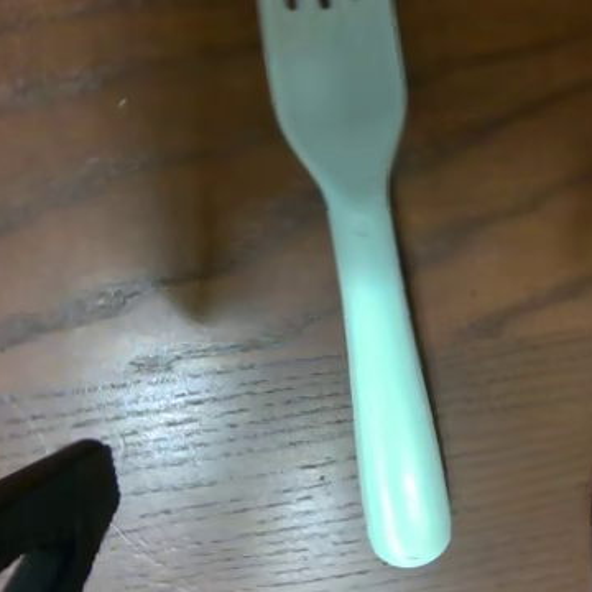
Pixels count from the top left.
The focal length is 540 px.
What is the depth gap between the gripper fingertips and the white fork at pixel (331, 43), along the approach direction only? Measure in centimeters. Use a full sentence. The approach depth from the fingertips to the white fork at pixel (331, 43) is about 3.9 centimeters.
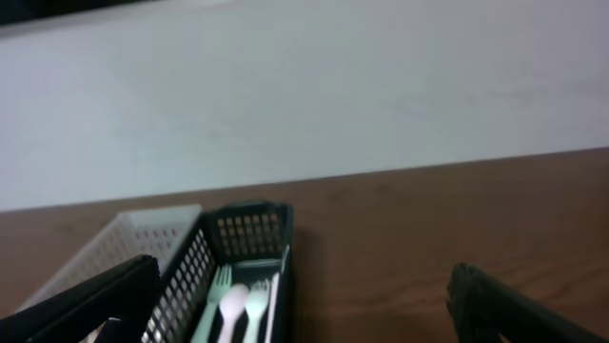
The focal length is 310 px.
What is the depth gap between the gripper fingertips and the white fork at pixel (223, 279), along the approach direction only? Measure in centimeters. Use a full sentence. The approach depth from the fingertips to the white fork at pixel (223, 279) is about 22.6 centimeters.
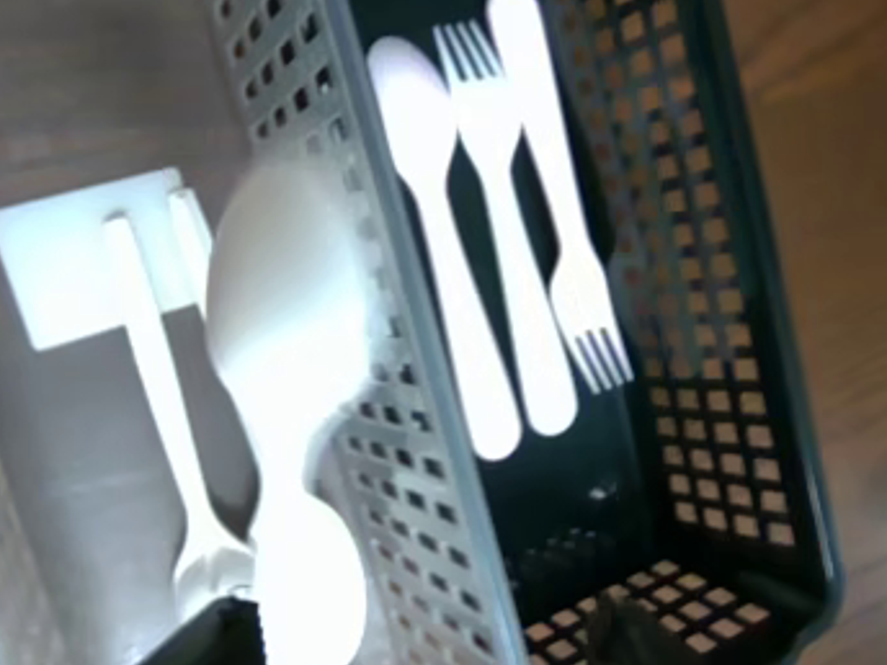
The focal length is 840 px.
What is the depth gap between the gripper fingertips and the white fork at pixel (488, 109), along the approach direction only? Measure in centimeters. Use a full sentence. The approach depth from the fingertips to the white fork at pixel (488, 109) is about 24.8 centimeters.
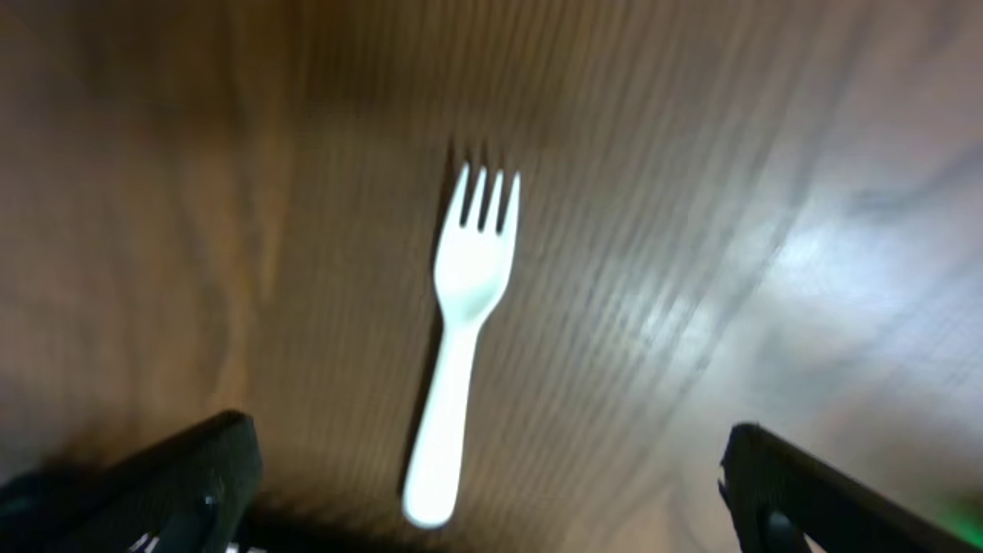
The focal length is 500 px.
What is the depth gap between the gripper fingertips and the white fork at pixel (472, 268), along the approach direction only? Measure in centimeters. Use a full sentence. The approach depth from the fingertips to the white fork at pixel (472, 268) is about 8.8 centimeters.
